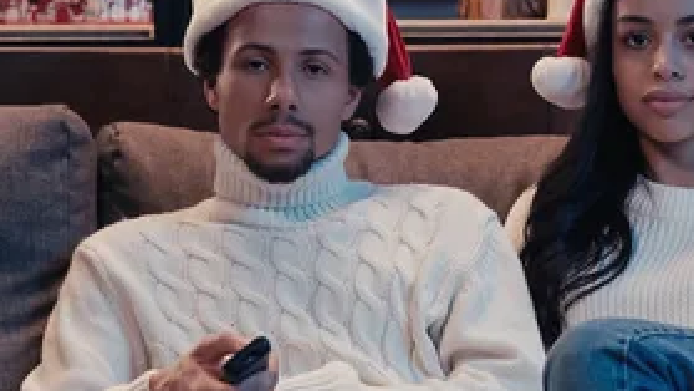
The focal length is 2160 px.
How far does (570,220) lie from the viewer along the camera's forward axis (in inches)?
98.7

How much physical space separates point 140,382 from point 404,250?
398mm

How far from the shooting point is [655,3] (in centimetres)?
251

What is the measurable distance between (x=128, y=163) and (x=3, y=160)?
0.16 metres

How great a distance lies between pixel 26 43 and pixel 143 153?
0.39 m

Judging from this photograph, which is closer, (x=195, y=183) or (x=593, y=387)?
(x=593, y=387)

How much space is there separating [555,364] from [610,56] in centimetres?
64

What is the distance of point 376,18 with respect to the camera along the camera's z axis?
2555 mm

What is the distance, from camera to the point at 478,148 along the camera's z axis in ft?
8.87

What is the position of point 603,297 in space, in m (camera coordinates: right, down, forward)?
(0.29, 0.12, 2.46)

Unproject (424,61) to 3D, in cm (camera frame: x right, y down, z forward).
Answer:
(10, -18, 289)

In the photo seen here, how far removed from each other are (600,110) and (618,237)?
0.16 m

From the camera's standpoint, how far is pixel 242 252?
8.06ft

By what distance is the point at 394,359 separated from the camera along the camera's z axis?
7.78ft

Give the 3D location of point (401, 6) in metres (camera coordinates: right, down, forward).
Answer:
(0.12, -0.41, 4.69)

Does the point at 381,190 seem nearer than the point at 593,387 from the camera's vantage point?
No

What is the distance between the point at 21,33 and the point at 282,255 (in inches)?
28.1

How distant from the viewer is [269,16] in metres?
2.49

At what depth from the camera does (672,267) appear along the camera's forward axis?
2.47 metres

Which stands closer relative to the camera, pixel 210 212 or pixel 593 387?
pixel 593 387

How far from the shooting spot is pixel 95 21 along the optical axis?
3.25m
